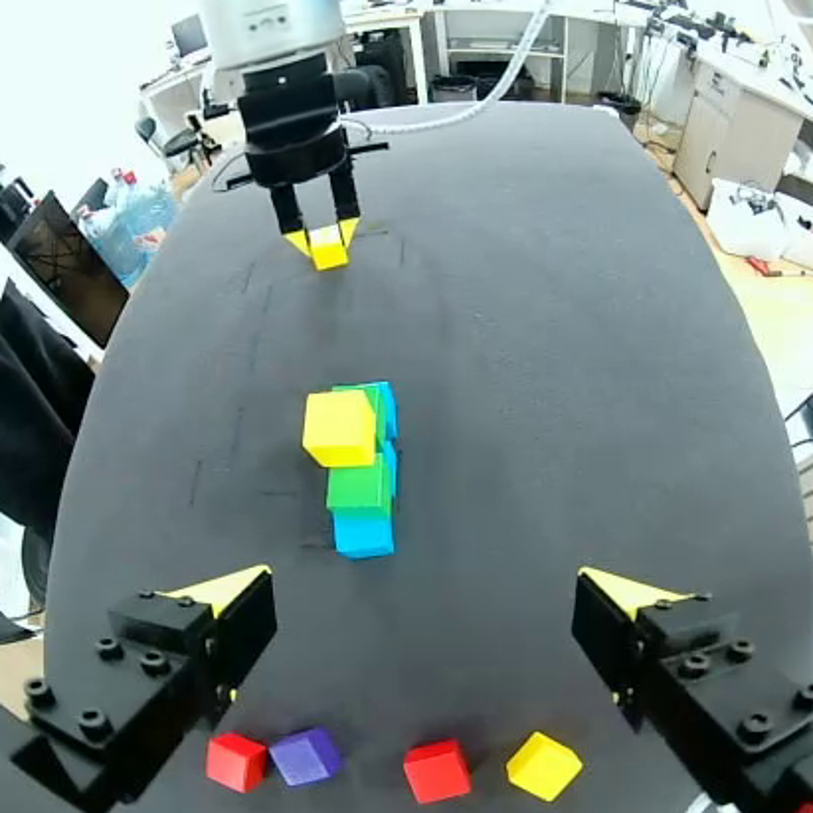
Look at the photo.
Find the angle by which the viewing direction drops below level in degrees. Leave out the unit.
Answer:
61
